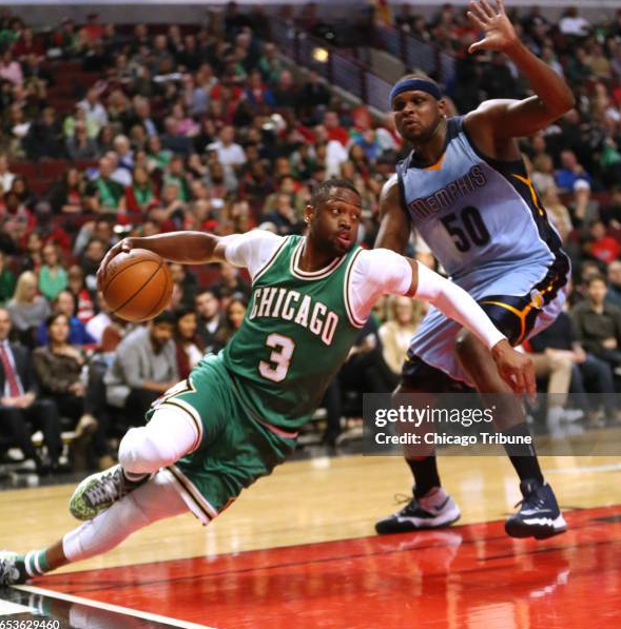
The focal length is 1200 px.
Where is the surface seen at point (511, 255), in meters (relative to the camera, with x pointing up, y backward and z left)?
(0.26, -5.34, -0.89)

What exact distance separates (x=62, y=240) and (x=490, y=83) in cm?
794

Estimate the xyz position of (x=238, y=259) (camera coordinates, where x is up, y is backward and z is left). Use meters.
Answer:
(0.22, -4.74, 0.28)

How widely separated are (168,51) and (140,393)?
910 cm

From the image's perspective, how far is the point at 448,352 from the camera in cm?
550

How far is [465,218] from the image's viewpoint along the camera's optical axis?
5.35 metres

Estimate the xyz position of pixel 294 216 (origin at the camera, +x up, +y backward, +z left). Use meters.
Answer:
(1.02, -12.53, 0.17)

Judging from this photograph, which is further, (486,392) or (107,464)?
(107,464)

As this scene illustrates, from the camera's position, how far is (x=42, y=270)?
1076 cm

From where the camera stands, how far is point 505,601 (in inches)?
167

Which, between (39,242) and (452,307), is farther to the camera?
(39,242)

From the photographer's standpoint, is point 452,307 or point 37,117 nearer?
point 452,307

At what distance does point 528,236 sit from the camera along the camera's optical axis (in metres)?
5.36

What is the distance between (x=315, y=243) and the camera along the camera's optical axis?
14.8 ft

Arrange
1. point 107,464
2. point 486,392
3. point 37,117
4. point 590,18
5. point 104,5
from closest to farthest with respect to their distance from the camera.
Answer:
point 486,392
point 107,464
point 37,117
point 104,5
point 590,18

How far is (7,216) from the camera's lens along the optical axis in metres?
12.1

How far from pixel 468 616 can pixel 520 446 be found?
3.96 feet

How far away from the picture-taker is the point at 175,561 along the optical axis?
205 inches

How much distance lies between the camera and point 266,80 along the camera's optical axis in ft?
56.8

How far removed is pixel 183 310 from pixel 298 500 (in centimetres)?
275

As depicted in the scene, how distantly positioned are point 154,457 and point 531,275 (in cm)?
198

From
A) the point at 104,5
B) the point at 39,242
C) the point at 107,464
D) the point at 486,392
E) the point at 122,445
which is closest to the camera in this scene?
the point at 122,445

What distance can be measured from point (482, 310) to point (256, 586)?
1393 millimetres
